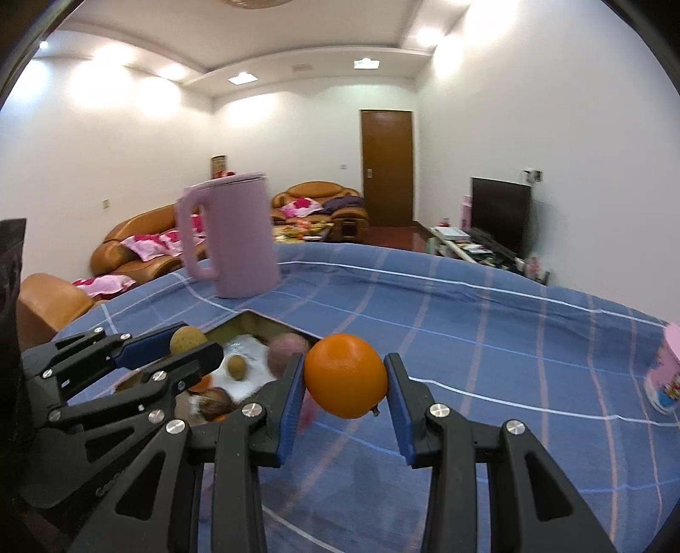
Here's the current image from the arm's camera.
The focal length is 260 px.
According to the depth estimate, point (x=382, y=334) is 331 mm from the camera.
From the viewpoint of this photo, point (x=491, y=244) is 1617 mm away.
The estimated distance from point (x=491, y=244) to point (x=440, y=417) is 1893 mm.
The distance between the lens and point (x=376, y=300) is 398 mm.
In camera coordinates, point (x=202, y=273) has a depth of 397 mm.
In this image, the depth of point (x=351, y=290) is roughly 428 mm.
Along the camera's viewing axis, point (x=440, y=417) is 70 mm out.
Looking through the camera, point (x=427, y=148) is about 3317 mm away.
